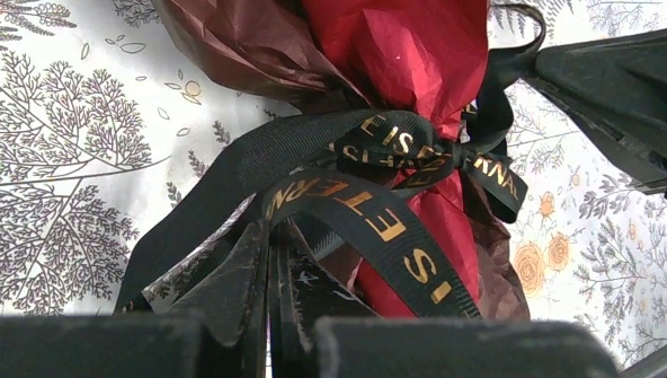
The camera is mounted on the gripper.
Prompt: What is the direct line distance between the black ribbon seen at <371, 157> and the knot seen at <434, 150>? No need to be exact. Write numbers in words.
Response: three centimetres

Prompt: Which is nearer in depth, the knot seen at <434, 150> or pixel <487, 120>?
Response: the knot seen at <434, 150>

Prompt: Camera distance of the black ribbon seen at <371, 157>? No need to be exact. Write numbers in words.
Response: nineteen centimetres

Prompt: How far away does pixel <636, 125> sit from the point where this was shot? No need to be exact. Write numbers in words.
Response: twenty-one centimetres

Prompt: From where the camera sits, does pixel <588, 2> lie nearer than pixel <18, 106>?
Response: no

Prompt: delta depth pixel <347, 28> vs pixel <405, 229>? No need to be exact. Write numbers in words.
Response: five centimetres

Prompt: Camera distance of pixel <451, 219>? No need to be exact. Write numbers in words.
Response: twenty-one centimetres

